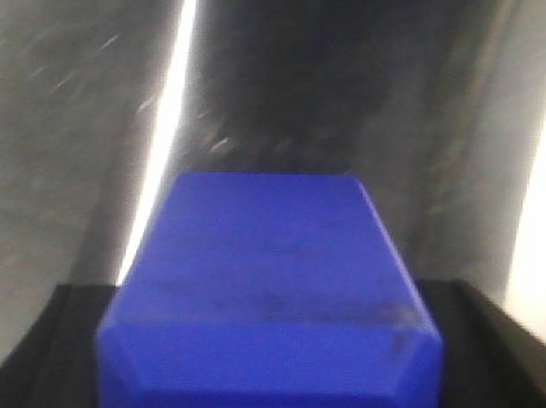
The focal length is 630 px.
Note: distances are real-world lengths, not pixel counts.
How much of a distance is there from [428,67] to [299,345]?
0.226 metres

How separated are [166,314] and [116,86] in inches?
8.63

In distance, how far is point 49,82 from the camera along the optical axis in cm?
28.2

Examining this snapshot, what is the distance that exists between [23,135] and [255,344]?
232 mm

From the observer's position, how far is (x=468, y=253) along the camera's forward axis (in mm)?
260

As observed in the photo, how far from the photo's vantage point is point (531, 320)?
0.825ft

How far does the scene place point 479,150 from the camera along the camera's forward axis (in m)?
0.269

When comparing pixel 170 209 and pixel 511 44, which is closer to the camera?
pixel 170 209

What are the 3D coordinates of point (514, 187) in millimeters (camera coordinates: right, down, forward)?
(98, -7, 264)

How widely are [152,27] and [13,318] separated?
0.139 metres

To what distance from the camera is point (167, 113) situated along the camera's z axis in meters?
0.277

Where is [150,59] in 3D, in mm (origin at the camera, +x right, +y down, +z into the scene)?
(-55, -65, 284)

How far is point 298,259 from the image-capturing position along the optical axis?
0.096 metres

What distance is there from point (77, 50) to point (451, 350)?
234mm

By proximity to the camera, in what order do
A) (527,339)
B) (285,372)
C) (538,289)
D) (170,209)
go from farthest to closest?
(538,289) > (170,209) > (527,339) > (285,372)

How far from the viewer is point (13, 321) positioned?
257 mm

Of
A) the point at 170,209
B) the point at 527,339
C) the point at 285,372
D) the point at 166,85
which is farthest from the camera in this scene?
the point at 166,85

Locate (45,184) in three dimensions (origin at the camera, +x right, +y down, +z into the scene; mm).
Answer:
(-97, -9, 271)

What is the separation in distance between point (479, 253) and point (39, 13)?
221 mm

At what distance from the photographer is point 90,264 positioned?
0.262 m

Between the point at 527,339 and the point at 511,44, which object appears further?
the point at 511,44

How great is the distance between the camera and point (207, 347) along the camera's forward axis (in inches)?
2.97

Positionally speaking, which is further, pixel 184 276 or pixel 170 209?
pixel 170 209
